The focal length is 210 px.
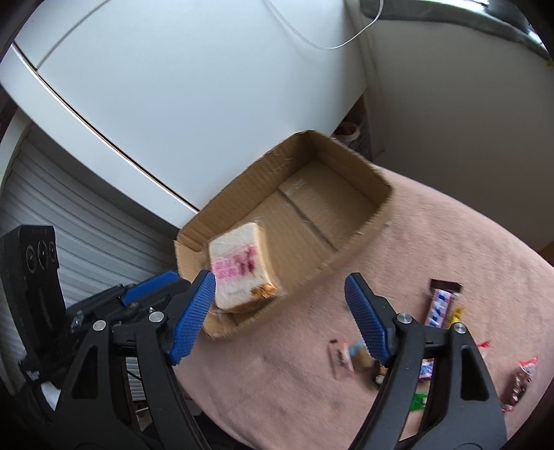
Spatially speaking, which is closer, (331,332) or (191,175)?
(331,332)

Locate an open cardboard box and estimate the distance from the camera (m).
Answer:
(379,180), 0.223 m

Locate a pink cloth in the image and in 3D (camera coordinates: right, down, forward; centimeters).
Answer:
[450,235], at (21.0, 1.7, 19.8)

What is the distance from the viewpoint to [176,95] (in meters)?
0.24

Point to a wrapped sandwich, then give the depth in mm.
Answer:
(238, 270), 250 mm

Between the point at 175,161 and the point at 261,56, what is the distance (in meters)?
0.24

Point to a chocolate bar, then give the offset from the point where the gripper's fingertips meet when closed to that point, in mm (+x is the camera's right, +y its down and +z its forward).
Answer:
(439, 306), offset (166, 52, 32)

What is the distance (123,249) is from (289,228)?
0.37 m

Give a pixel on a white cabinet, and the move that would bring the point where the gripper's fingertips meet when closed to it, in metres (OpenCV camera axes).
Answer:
(173, 86), offset (-0.147, -0.224, 0.098)

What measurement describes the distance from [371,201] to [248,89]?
27.6 centimetres

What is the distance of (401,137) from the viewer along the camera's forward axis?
2.209 feet

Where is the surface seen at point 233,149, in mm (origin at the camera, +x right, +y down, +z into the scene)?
(-79, -127, 354)

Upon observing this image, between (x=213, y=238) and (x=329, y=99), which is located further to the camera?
(x=329, y=99)

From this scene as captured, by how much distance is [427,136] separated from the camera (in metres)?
0.57

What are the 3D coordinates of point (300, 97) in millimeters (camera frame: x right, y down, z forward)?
(49, -279, 419)

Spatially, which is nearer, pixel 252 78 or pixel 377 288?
pixel 377 288

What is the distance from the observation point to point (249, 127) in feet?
1.19

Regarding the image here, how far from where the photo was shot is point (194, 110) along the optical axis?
0.885 ft

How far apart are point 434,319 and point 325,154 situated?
25.3cm

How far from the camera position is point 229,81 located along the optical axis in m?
0.29

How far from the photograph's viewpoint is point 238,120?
33.8 cm

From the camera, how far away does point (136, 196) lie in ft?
0.82
